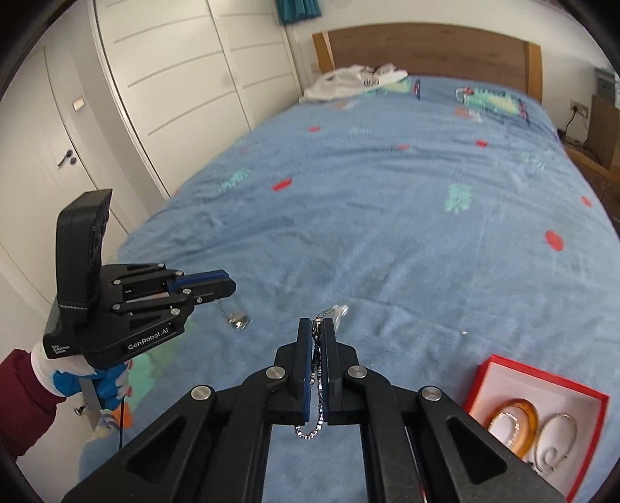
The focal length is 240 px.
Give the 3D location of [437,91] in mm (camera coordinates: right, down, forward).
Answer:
(600, -850, 828)

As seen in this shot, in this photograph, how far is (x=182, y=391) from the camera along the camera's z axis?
0.250 metres

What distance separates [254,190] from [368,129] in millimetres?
417

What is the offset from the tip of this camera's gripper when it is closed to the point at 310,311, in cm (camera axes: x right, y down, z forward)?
(-0.7, 2.1, 15.5)

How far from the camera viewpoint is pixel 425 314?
0.243 metres

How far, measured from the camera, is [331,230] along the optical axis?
0.363m

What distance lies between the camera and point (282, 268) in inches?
13.34

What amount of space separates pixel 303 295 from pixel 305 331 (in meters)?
0.196

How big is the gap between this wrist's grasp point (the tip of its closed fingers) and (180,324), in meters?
0.099

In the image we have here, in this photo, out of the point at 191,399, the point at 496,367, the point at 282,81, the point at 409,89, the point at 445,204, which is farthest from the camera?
the point at 282,81

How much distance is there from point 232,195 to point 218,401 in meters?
0.532

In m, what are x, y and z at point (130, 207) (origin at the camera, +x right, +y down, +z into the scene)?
(-1.240, -0.383, 1.220)

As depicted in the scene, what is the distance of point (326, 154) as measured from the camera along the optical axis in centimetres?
55.9

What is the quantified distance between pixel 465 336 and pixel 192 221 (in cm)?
57.7

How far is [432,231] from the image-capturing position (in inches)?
12.66

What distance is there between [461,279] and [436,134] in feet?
1.722

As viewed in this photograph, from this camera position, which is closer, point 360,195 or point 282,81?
point 360,195

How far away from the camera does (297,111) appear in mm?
1015

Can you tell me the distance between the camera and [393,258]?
304 millimetres

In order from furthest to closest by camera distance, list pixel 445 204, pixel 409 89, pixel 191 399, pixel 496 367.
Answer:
pixel 409 89
pixel 445 204
pixel 496 367
pixel 191 399

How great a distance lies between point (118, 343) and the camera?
4.35 inches

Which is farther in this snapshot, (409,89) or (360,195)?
(409,89)

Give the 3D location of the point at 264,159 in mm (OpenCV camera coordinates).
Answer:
(-148, -301, 635)

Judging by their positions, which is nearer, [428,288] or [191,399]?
[191,399]

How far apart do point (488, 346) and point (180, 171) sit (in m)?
1.359

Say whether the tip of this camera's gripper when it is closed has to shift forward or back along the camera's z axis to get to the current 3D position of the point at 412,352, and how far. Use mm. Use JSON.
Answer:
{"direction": "forward", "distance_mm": 91}

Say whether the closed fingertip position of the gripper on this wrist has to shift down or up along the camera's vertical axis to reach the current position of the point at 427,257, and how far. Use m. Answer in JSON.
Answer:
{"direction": "up", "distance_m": 0.046}
